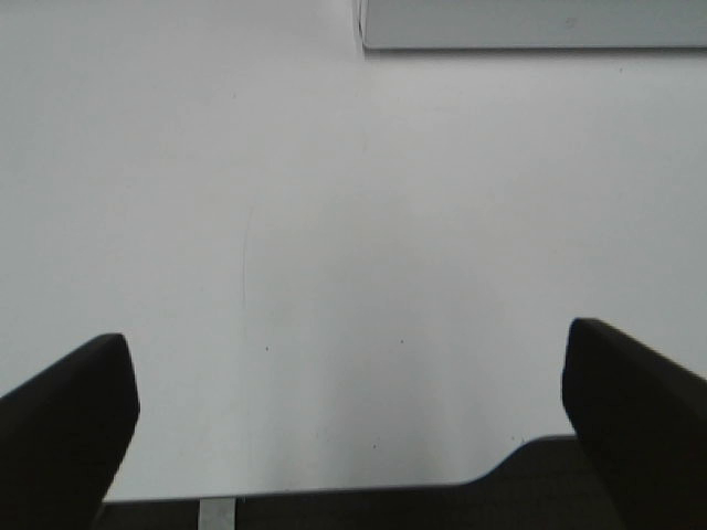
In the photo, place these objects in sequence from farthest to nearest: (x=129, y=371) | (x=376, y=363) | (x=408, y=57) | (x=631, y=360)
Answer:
(x=408, y=57), (x=376, y=363), (x=129, y=371), (x=631, y=360)

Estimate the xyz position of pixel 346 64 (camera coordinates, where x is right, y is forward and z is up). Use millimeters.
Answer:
(-4, 480, 155)

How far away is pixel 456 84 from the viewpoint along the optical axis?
0.473 meters

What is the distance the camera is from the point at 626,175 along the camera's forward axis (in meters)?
0.433

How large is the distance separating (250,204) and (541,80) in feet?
0.904

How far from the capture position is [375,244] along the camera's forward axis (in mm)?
398

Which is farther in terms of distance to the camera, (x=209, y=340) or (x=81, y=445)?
(x=209, y=340)

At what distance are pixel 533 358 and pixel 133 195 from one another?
308 millimetres

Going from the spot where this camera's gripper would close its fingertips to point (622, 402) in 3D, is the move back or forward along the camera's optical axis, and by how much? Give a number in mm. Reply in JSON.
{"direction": "back", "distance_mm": 21}

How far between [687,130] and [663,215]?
93 mm

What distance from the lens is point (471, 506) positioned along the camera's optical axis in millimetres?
316

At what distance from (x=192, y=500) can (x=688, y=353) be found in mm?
327

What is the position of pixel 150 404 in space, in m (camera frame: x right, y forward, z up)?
(-0.124, 0.340, -0.101)

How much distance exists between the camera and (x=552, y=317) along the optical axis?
375 mm

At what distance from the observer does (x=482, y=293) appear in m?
0.382

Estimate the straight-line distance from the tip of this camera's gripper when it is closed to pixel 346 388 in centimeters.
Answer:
23.5

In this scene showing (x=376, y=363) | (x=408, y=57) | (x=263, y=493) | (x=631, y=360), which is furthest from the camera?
(x=408, y=57)

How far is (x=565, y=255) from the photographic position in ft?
1.305

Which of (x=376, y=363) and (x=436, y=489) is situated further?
(x=376, y=363)

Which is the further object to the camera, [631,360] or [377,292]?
[377,292]

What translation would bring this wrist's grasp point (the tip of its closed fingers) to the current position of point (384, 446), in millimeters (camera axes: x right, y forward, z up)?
(20, 211, -93)

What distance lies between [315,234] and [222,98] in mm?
151

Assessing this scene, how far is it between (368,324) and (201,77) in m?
0.260

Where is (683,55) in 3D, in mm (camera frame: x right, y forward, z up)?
(300, 497, 168)

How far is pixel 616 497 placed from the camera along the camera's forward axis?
104mm

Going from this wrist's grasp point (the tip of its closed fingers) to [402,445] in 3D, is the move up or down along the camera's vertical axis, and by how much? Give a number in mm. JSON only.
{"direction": "down", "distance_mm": 92}

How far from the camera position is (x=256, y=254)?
39.1 cm
